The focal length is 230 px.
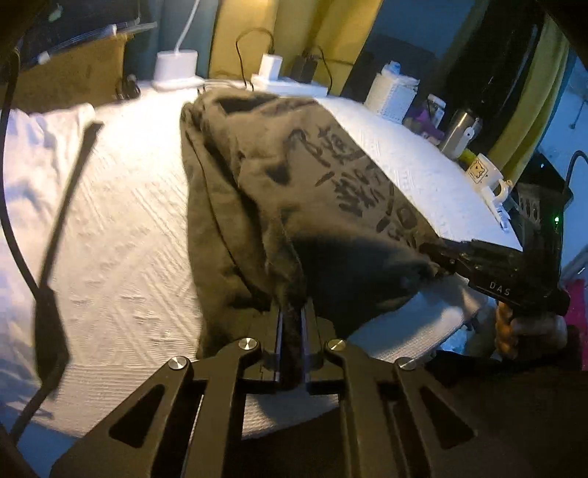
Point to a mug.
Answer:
(485, 173)

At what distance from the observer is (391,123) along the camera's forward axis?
508 millimetres

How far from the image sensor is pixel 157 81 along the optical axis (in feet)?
1.006

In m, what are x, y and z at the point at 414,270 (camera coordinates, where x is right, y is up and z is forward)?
(0.095, -0.021, 0.156)

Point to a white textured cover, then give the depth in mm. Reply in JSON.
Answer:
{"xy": [121, 228], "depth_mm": 137}

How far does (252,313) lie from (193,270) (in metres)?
0.049

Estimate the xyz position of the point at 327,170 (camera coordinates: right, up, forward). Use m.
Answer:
(0.033, 0.066, 0.199)

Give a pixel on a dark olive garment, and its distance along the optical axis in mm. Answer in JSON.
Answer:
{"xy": [294, 177], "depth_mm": 173}

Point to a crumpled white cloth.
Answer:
[40,147]

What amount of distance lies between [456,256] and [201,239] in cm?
21.3

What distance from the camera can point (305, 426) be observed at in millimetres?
100

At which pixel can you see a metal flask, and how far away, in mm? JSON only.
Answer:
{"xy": [459, 132], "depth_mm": 425}

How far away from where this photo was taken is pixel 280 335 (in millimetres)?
86

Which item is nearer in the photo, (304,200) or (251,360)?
(251,360)

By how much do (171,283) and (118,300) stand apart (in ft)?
0.129

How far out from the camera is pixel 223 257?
0.134 meters

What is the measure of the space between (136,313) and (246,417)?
0.291 feet

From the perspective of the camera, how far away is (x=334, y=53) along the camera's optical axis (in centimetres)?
40.8

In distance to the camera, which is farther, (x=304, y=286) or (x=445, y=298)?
(x=445, y=298)

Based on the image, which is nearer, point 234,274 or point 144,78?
point 234,274

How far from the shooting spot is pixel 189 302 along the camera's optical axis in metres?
0.126

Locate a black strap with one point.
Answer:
[64, 208]

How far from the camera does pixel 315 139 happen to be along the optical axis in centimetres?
22.9
